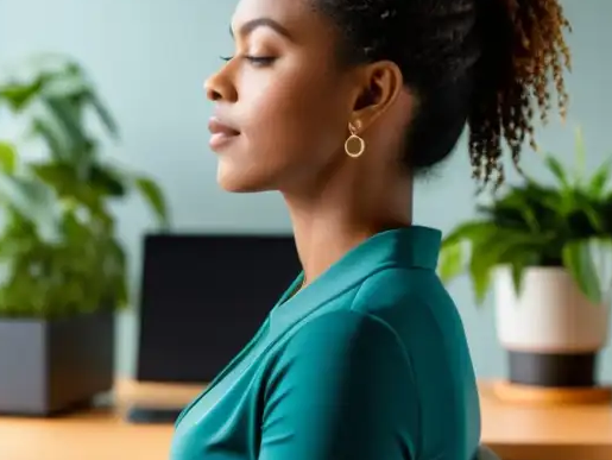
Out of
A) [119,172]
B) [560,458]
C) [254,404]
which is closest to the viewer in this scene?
[254,404]

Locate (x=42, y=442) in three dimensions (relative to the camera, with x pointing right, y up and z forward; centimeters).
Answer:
(-42, -34, 256)

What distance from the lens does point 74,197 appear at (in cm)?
328

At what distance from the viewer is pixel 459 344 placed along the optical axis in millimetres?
1478

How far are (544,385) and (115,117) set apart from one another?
1399 mm

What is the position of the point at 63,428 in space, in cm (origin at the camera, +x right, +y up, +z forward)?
(-41, -33, 272)

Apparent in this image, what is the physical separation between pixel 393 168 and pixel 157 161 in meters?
2.44

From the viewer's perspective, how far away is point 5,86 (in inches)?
130

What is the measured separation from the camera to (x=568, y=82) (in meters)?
3.86

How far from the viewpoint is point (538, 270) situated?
301cm

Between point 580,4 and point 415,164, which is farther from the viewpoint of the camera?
point 580,4

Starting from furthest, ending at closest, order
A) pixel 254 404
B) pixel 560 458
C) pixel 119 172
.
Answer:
pixel 119 172 → pixel 560 458 → pixel 254 404

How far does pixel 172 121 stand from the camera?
3928mm

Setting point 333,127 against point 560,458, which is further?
point 560,458

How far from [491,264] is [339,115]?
155cm

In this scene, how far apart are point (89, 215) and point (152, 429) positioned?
77 cm

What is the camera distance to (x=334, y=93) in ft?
4.97

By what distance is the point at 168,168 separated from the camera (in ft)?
12.9

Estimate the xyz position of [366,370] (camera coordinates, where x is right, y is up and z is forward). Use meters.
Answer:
(0.05, -0.11, 1.34)

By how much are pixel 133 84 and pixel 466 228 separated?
117cm

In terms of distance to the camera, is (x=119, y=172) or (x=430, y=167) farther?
(x=119, y=172)

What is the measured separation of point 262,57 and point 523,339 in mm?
1602

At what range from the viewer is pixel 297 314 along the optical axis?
57.7 inches
